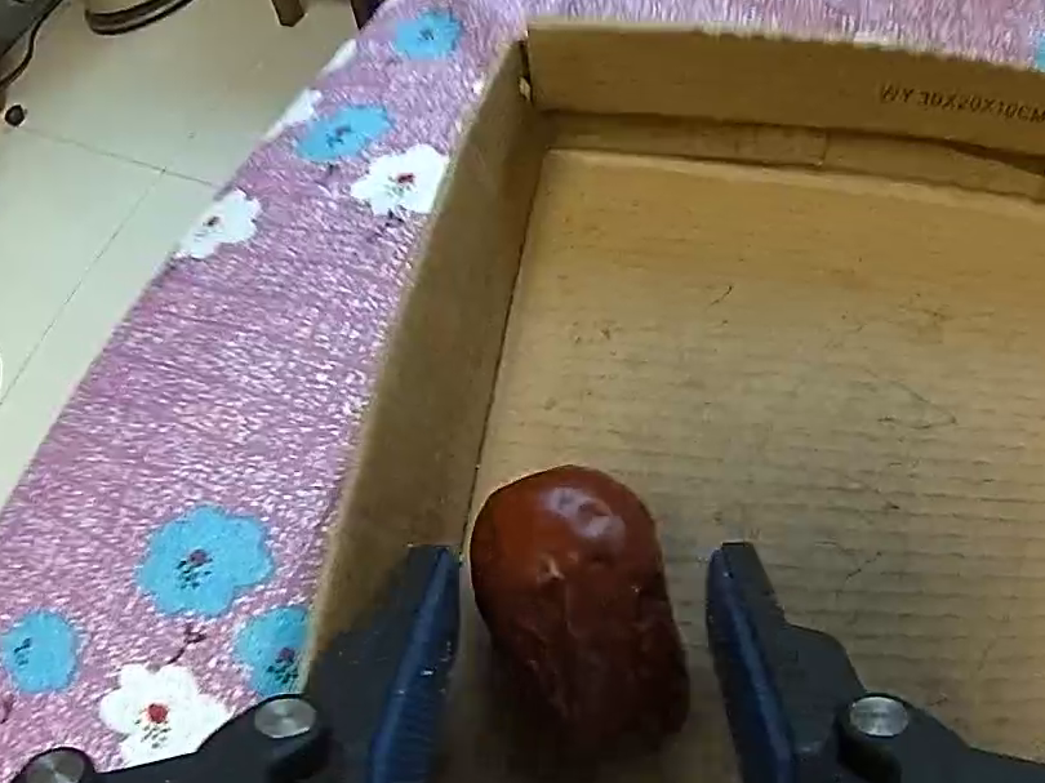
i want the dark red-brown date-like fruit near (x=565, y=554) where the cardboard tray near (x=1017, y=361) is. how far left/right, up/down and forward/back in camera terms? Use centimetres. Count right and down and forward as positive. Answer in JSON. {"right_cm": 9.7, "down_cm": -2.7, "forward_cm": 4.2}
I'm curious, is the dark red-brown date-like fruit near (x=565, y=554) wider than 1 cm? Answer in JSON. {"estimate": true}
